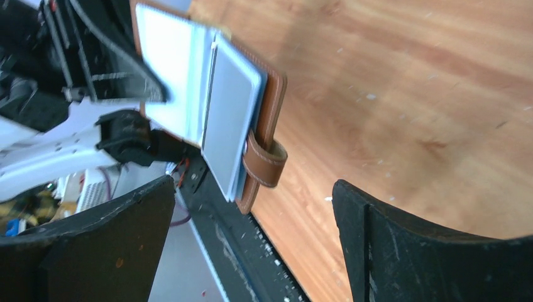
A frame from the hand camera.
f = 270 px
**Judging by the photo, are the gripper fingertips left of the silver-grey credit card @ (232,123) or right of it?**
right

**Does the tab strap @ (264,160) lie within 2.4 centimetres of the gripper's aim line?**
yes

